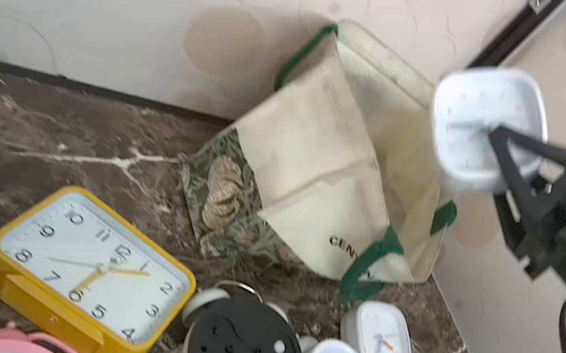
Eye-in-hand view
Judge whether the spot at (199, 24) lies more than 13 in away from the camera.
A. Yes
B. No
A
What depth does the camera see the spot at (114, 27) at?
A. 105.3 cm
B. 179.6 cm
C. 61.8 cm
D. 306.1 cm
C
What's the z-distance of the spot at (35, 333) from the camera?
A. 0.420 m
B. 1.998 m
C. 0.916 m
A
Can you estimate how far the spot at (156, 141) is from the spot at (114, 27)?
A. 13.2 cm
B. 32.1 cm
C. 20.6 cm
A
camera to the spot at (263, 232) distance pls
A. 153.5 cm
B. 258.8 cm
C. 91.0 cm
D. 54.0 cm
D
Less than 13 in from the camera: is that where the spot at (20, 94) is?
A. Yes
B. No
B
